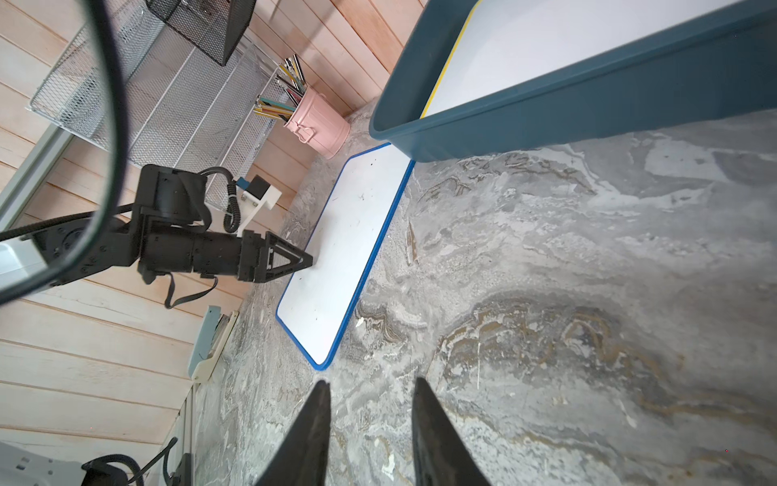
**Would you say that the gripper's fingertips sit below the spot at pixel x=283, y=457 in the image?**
no

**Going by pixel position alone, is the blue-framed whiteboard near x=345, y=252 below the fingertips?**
no

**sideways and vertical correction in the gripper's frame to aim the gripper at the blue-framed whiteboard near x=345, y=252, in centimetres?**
left 4.2, down 9.8

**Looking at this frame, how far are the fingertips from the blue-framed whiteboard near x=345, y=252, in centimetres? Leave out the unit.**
29.4

